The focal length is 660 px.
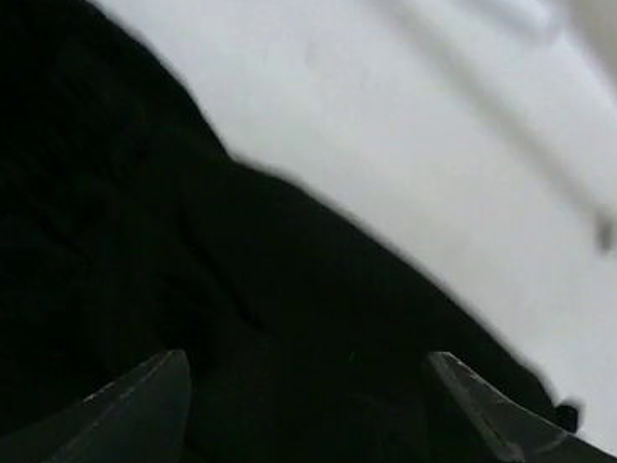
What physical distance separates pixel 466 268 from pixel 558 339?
140 millimetres

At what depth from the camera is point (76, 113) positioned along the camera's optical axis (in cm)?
26.1

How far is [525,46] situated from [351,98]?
22.6 centimetres

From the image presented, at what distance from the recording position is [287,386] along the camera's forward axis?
0.972 ft

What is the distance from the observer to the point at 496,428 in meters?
0.093

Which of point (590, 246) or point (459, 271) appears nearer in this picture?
point (459, 271)

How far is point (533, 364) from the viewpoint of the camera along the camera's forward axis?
511mm

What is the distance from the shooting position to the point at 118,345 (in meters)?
0.256

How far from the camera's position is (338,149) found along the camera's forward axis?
1.289 feet

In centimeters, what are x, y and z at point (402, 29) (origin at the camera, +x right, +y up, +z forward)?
(6.2, 13.3, 44.6)

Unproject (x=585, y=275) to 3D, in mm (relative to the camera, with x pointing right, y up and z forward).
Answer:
(251, -40, 584)

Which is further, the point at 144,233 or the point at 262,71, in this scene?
the point at 262,71

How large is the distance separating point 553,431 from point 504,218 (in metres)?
0.431

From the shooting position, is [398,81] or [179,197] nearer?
[179,197]

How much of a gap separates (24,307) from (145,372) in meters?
0.137

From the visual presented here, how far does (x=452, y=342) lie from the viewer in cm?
34.9

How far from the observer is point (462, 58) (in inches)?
19.29

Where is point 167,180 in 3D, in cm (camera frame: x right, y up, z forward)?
(-5.8, 2.0, 27.8)

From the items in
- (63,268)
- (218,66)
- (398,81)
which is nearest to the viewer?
(63,268)

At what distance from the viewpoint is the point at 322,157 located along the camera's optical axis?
0.384 m

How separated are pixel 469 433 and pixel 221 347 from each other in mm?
193

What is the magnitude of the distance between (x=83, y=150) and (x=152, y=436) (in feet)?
0.557

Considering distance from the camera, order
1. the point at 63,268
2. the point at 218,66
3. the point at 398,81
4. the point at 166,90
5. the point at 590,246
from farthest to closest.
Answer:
the point at 590,246, the point at 398,81, the point at 218,66, the point at 166,90, the point at 63,268
